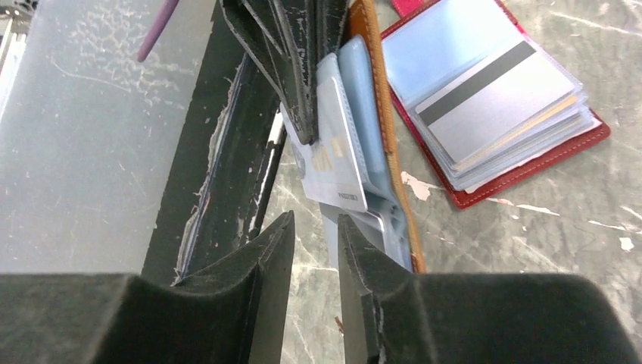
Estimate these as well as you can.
**Question:** In this image, is the surface at column 111, row 261 over 80 cm away from the camera? Reply YES or NO.
**Answer:** NO

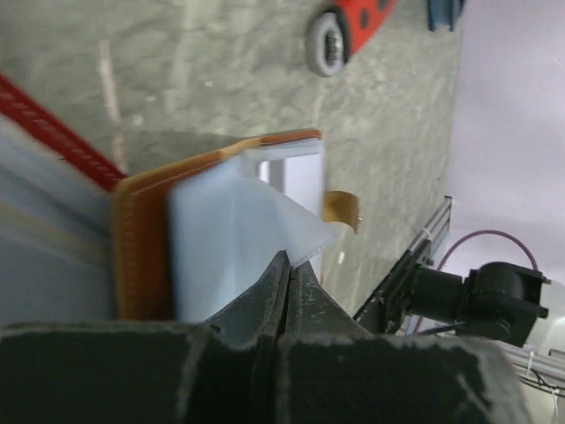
**Question:** In this image, is the surface at column 540, row 51 over 120 cm away from the camera? Reply YES or NO.
**Answer:** NO

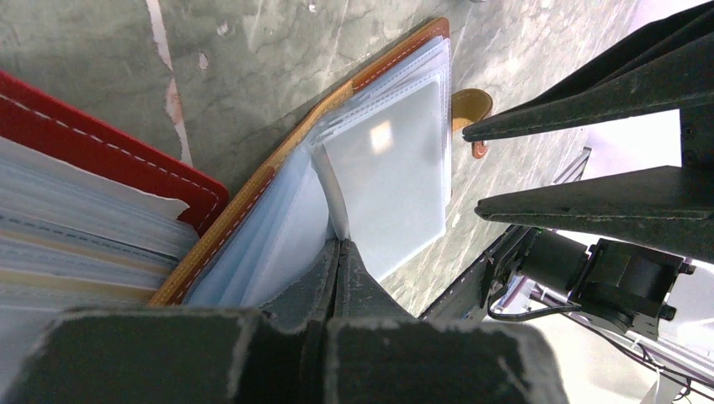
**Question:** In this image, is the surface at column 224, row 178 over 5.4 cm away from the camera? Reply YES or NO.
**Answer:** YES

